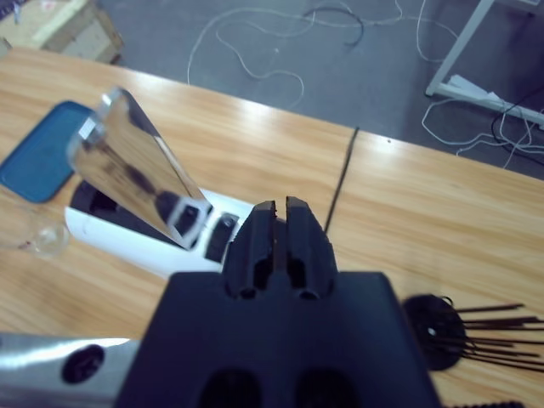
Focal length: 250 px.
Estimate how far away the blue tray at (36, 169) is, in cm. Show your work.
Actual size ~ 23.7 cm
Edges: (15, 192), (91, 110)
Size in the image = sqrt((91 - 15)**2 + (192 - 110)**2) = 112 px
Distance from the camera = focal length * actual size / size in the image = 250 * 23.7 / 112 = 52.9 cm
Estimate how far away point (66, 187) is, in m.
0.513
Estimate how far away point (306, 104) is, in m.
1.525
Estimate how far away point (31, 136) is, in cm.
55.6
